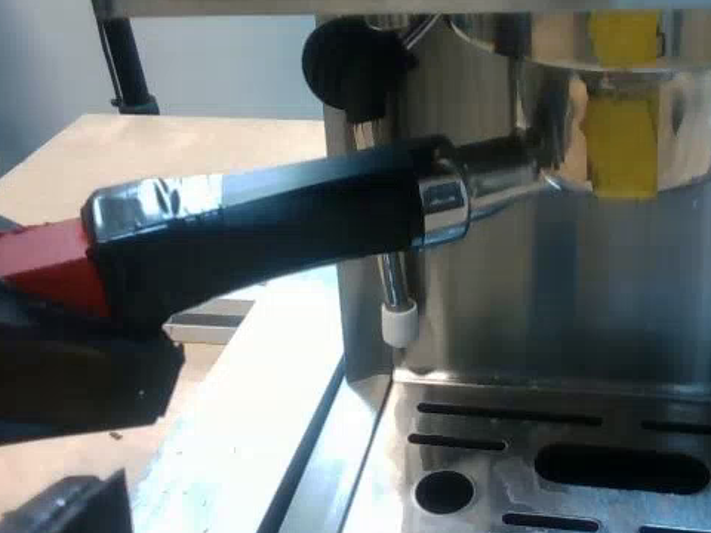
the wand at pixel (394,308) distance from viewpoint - 31.4cm.
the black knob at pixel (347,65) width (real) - 3.0cm.
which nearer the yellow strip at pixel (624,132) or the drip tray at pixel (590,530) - The yellow strip.
